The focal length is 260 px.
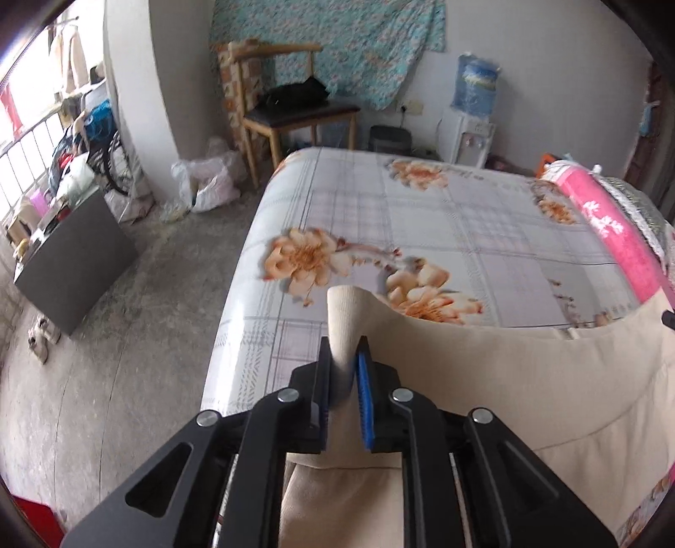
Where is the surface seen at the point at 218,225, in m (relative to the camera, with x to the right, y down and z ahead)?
(-0.530, -0.257, 1.051)

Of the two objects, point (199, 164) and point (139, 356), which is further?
point (199, 164)

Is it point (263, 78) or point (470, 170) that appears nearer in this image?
point (470, 170)

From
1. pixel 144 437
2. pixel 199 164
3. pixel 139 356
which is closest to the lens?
pixel 144 437

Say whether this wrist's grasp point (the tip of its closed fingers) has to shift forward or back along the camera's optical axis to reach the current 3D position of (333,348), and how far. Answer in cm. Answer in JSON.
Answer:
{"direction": "back", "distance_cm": 2.4}

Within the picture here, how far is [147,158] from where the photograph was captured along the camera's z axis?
97.3cm

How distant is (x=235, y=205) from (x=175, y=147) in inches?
17.84

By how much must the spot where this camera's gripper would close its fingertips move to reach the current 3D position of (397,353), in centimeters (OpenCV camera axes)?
(3.5, 0.6, 1.5)

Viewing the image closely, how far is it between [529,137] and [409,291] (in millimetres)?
2058

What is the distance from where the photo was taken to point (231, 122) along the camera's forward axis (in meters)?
1.20

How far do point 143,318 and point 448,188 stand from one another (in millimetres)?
1009

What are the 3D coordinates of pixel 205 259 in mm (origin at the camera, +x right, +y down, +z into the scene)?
(-522, -96, 929)

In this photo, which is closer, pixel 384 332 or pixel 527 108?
pixel 384 332

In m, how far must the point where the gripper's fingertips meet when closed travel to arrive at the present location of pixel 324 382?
0.05

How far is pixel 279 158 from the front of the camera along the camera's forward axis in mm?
875

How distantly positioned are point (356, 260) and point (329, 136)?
1.38m

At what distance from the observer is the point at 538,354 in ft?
0.46

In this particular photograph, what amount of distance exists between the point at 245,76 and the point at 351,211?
1300 mm

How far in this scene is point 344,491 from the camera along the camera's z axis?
0.11 meters

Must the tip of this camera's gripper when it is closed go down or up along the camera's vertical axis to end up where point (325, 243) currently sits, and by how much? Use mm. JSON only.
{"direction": "up", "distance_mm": 77}

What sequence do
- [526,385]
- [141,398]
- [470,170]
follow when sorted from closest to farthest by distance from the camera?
[526,385]
[470,170]
[141,398]

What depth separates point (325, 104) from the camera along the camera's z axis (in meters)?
0.90

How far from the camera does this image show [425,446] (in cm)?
5.2

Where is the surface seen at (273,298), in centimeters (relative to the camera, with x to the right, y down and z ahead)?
(-5.7, 1.3, 22.7)

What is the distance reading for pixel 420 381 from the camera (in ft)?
0.46

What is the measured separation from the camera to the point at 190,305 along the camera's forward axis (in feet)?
2.60

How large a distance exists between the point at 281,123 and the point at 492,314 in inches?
35.09
